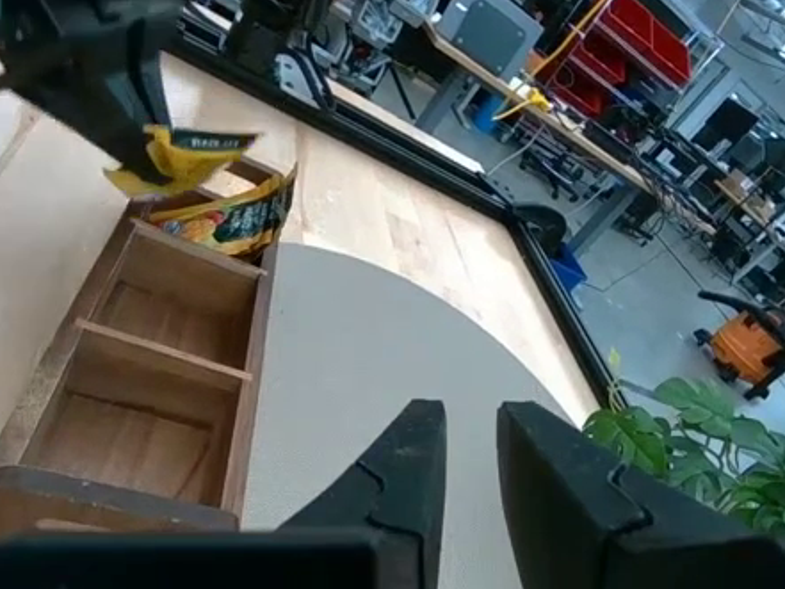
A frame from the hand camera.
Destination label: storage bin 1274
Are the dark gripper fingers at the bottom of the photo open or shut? Open
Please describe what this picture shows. A robotic workspace is shown in which a dark gripper holds a yellow packet above a compartmented wooden box on a light wooden table, with a grey rounded surface, a green plant and a cluttered laboratory beyond.
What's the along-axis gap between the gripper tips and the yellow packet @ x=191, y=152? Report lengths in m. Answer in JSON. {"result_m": 0.198}
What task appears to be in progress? Moving packets into or out of a compartmented box
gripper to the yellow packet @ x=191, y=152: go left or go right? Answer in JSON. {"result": "left"}
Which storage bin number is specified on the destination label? Bin 1274
